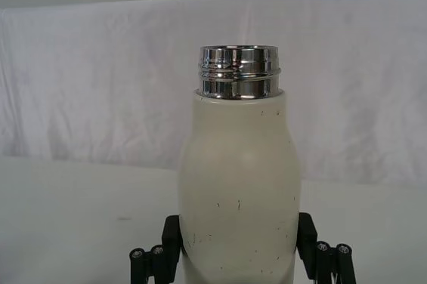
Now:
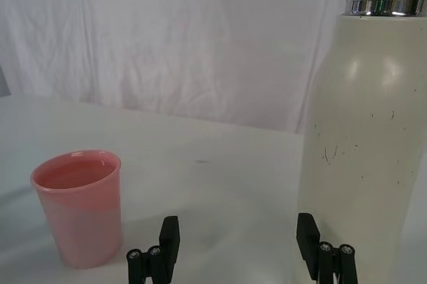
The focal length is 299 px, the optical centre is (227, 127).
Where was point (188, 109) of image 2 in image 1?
[122, 155]
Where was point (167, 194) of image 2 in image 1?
[78, 266]
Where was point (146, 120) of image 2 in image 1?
[73, 172]
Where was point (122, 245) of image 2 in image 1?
out of view
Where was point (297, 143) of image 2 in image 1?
hidden
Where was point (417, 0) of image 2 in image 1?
[263, 81]
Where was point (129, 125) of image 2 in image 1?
[52, 179]
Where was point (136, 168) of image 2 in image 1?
[48, 236]
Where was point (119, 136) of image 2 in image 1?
[38, 195]
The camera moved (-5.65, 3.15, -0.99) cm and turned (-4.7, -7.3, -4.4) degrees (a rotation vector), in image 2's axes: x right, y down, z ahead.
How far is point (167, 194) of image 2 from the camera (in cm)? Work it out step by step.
In image 1: (78, 266)
Lens distortion: small
With the camera's turn undone = (78, 266) rotated by (4.7, 7.3, 4.4) degrees = (118, 221)
Shift in x = 118 - 167 = -49 px
Pixels from centre = 118 - 227 = -109 px
Depth = (focal length · move right - pixels from centre · move ahead) / shift = (299 · (-5.65) - (-109) · (-0.99)) / (-49) = (-1689.35 - 107.91) / (-49) = -1797.26 / (-49) = 36.7 cm
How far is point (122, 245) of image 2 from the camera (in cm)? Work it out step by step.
In image 1: out of view, so can't triangulate
Depth by eye ≈ 27.9 cm
